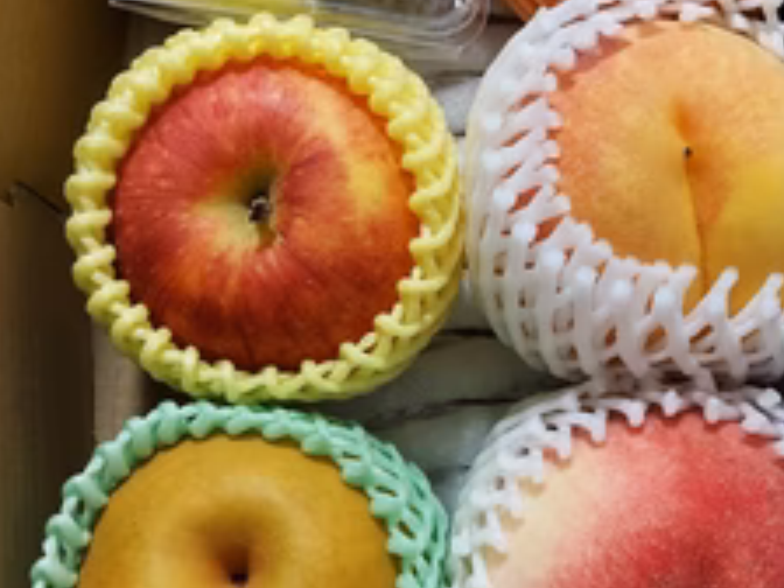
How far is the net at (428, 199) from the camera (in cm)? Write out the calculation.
Endpoints: (65, 219), (464, 217)
True size ≈ 11.1 cm
Size in the image = √((464 - 65)² + (219 - 217)²) = 399 px
Focal length ≈ 1010 px
Depth = focal length · true size / size in the image = 1010 · 11.1 / 399 = 28.1 cm
